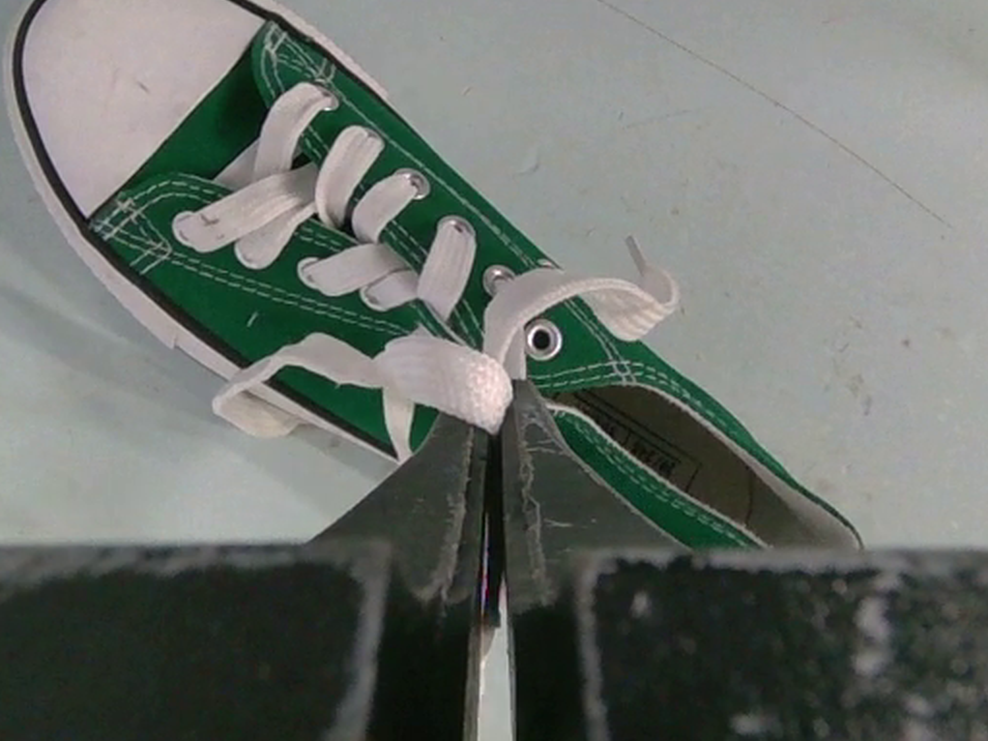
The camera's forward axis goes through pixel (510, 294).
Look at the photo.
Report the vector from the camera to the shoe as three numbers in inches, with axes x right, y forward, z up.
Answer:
-2.3, 8.1, 0.7
